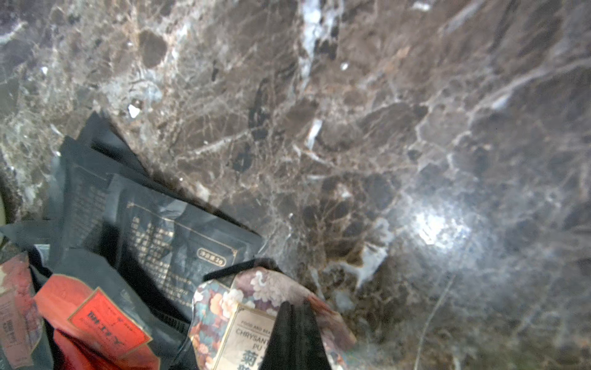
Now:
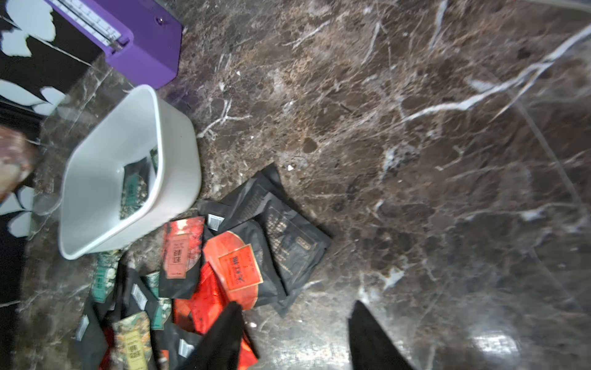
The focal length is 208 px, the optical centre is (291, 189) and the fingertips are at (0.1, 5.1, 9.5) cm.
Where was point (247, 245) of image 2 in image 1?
[96, 290]
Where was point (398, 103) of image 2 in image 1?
out of view
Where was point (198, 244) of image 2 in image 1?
[32, 302]
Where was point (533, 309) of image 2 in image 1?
out of view
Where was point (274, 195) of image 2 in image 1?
[127, 178]
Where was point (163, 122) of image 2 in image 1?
out of view
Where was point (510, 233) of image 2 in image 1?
[586, 110]
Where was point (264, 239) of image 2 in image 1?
[116, 271]
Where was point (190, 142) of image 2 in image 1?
out of view
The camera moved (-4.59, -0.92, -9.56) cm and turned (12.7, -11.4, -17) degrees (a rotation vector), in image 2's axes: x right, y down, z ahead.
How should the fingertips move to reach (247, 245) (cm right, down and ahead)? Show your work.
In image 1: (96, 290)
Lens distortion: small
With the camera's turn undone = (96, 290) rotated by (-12.7, 11.4, 17) degrees = (123, 275)
Parallax in x = 123 − 247 = -124 px
Pixels from centre = 123 − 291 = -168 px
Depth = (focal length × move right − pixels from centre × move ahead) / parallax = (208 × (-4.59) − (-168) × (-9.56)) / (-124) = (-954.72 − 1606.08) / (-124) = -2560.8 / (-124) = 20.7 cm
Right of the camera ≈ -4.4 cm
Down from the camera ≈ 5.2 cm
From the fingertips = (right, down, depth) − fingertips = (-4.4, 5.2, 20.7) − (0.1, 5.1, 9.5) = (-4.5, 0.1, 11.2) cm
Between the fingers? no
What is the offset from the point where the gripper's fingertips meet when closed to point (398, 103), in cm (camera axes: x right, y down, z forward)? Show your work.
In image 1: out of view, so can't triangulate
Estimated depth ≈ 18.4 cm
Right of the camera ≈ 9.5 cm
Down from the camera ≈ -7.1 cm
From the fingertips = (right, down, depth) − fingertips = (9.5, -7.1, 18.4) − (0.1, 5.1, 9.5) = (9.4, -12.2, 8.9) cm
Between the fingers? no
